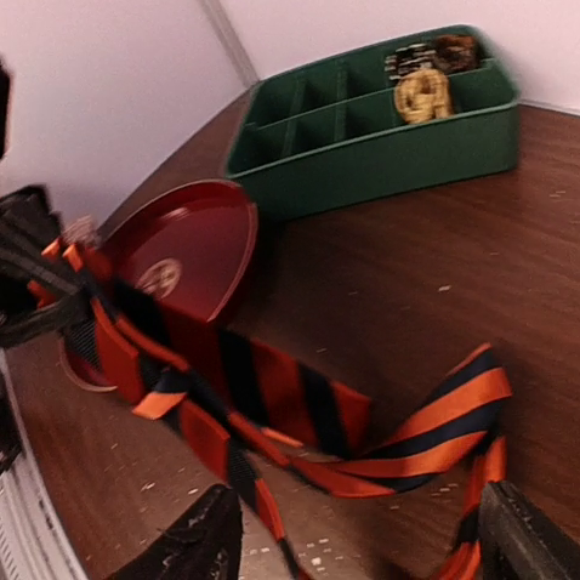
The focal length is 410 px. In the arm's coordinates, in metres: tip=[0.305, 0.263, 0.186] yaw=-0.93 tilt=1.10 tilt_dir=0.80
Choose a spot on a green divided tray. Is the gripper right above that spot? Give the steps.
Green divided tray: at (342, 161)
Spot straight below the gripper: (442, 537)
Error right in the image ≈ -0.043 m
Error up in the image ≈ 0.307 m
Image right, in the arm's axes = (cos(yaw), sin(yaw)) = (cos(-0.93), sin(-0.93)) = (0.598, -0.802)
Image up, in the arm's axes = (-sin(yaw), cos(yaw)) = (0.802, 0.598)
Move = error right × image right + error up × image up = -0.043 × (0.598, -0.802) + 0.307 × (0.802, 0.598) = (0.221, 0.218) m
New position = tip + move = (0.305, 0.263) + (0.221, 0.218) = (0.526, 0.481) m
Length of the move = √(0.221² + 0.218²) = 0.310 m
Lined up (within 0.02 m)? 0.310 ≥ 0.02, so no
